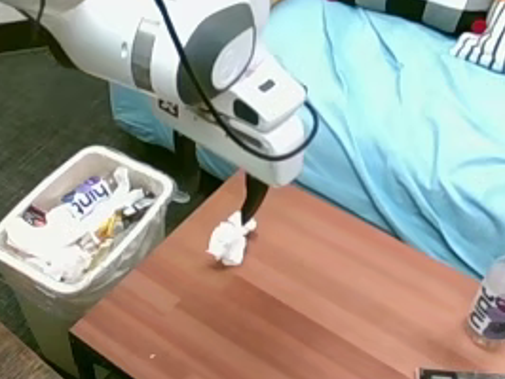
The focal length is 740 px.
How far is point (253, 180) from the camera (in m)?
0.82
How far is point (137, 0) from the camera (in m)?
0.64
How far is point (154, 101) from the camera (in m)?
0.87
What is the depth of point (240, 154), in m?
0.80
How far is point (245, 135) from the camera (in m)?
0.78
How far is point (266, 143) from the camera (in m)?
0.75
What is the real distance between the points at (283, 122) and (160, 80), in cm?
16.6
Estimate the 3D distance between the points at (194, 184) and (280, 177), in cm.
17.3
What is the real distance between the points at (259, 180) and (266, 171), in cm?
3.3
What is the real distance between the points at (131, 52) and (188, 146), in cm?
25.1
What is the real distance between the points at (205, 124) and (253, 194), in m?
0.10
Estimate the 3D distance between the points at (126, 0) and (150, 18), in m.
0.03
